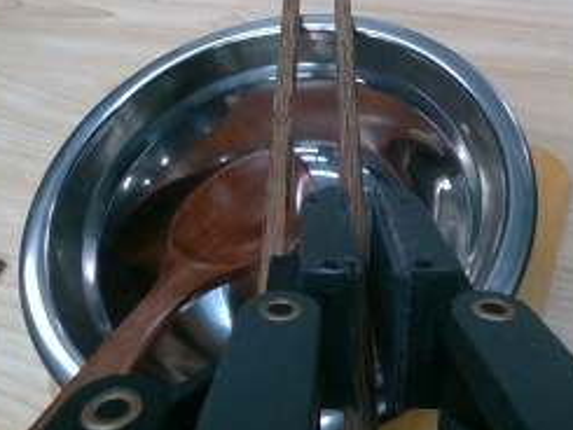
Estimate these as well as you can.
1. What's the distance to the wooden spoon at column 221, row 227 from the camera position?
160 mm
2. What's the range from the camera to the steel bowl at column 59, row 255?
142 mm
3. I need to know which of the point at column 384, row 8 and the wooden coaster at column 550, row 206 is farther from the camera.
the point at column 384, row 8
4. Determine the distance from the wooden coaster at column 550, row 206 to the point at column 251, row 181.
101 mm
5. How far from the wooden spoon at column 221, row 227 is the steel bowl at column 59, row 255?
46 mm
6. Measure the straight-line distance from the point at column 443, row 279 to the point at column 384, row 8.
202 mm
